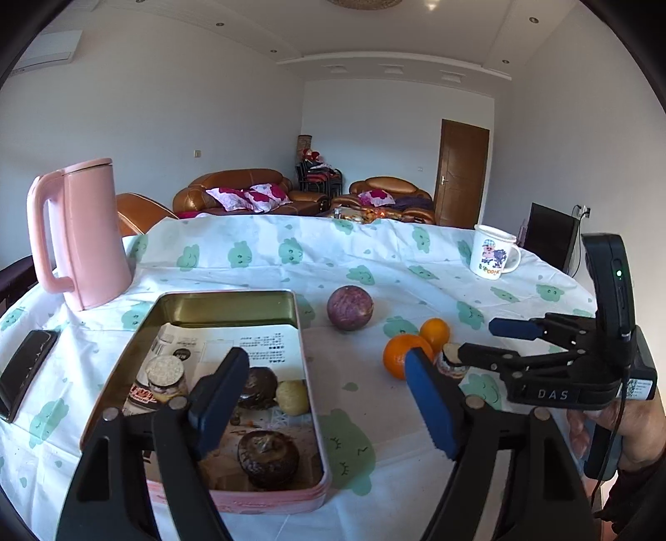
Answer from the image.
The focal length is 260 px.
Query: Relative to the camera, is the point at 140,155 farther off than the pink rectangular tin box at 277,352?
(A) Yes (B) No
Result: A
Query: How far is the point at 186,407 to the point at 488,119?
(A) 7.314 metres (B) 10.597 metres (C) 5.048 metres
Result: C
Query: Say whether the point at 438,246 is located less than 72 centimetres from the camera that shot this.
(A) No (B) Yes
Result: B
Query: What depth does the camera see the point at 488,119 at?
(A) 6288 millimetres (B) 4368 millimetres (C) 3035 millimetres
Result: C
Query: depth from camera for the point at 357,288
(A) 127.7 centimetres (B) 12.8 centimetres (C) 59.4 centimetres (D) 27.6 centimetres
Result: D
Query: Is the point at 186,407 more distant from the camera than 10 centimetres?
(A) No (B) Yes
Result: A
